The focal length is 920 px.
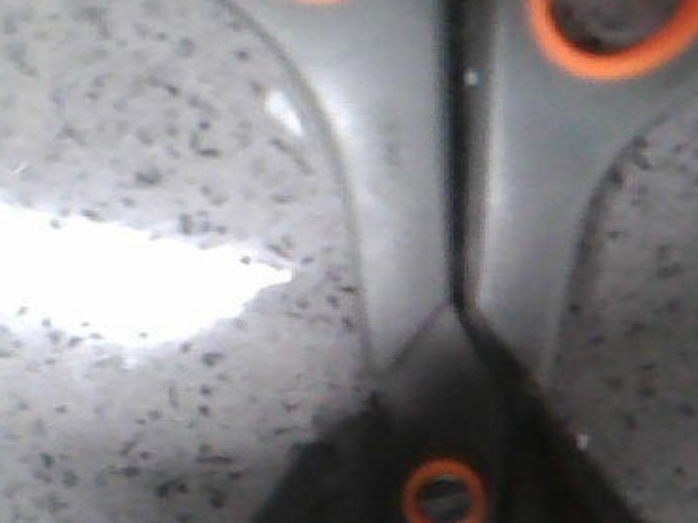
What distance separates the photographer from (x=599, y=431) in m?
0.124

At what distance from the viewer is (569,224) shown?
4.40 inches

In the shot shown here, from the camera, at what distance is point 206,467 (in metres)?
0.127

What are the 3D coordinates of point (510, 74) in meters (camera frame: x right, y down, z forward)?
(0.019, -0.022, 0.106)

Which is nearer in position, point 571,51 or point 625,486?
point 571,51

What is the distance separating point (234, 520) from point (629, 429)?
5.5 cm

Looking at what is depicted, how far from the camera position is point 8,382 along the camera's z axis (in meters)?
0.126

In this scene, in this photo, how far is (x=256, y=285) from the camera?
12.2cm

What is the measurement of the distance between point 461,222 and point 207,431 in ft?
0.147

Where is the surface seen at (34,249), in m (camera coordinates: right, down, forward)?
(-0.040, -0.002, 0.122)

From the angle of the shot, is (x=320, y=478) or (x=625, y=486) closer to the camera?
(x=320, y=478)

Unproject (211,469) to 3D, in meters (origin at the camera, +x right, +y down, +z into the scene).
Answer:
(-0.018, 0.028, 0.127)

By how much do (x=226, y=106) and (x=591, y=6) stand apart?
0.047 m

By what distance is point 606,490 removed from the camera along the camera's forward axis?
9.6 cm

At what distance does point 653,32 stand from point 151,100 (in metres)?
0.063

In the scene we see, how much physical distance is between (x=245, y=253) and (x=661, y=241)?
0.179 ft

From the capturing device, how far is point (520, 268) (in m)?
0.112

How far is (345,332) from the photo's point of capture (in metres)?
0.123

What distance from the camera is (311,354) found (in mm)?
124

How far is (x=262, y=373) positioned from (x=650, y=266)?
5.3cm
